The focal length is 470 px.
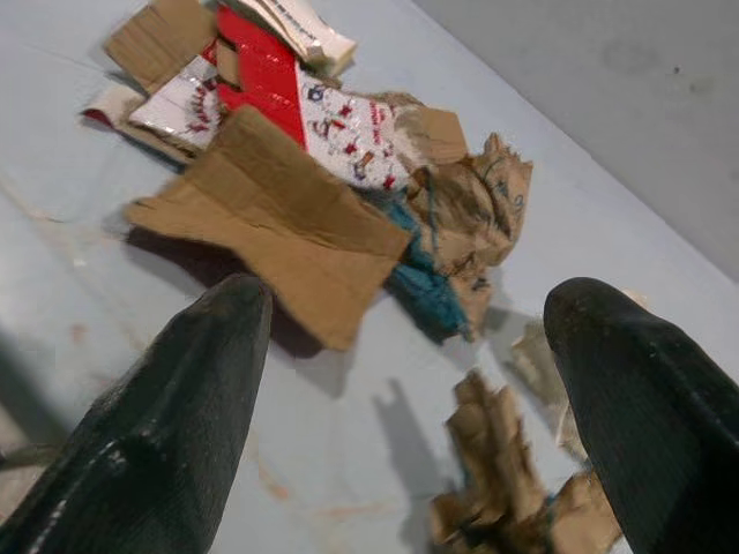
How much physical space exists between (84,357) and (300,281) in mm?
88

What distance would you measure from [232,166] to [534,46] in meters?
0.669

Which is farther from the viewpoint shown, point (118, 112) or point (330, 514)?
point (118, 112)

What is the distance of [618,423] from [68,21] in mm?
312

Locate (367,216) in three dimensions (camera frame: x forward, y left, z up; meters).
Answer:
(0.242, 0.000, 0.028)

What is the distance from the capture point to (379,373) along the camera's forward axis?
0.215 meters

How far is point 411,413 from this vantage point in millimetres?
210

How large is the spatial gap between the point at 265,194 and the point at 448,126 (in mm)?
160

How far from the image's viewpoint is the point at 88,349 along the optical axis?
0.501 ft

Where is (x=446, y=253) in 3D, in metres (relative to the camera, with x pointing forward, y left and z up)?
(0.259, -0.043, 0.010)

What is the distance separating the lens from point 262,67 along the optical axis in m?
0.281

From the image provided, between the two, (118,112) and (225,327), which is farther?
(118,112)

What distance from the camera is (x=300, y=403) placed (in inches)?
7.19

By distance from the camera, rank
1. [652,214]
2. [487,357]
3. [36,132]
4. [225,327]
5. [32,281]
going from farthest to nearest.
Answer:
1. [652,214]
2. [487,357]
3. [36,132]
4. [32,281]
5. [225,327]

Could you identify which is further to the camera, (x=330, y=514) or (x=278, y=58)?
(x=278, y=58)

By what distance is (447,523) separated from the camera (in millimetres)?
177

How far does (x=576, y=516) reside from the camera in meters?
0.166

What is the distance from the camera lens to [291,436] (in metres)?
0.172

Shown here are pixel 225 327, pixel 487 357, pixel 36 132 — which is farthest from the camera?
pixel 487 357

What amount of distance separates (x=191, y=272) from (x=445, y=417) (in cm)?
13.2

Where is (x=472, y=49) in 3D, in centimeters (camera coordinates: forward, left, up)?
(76.2, -17.2, 36.6)

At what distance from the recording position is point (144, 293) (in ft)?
0.575

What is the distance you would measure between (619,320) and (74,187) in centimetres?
20.0
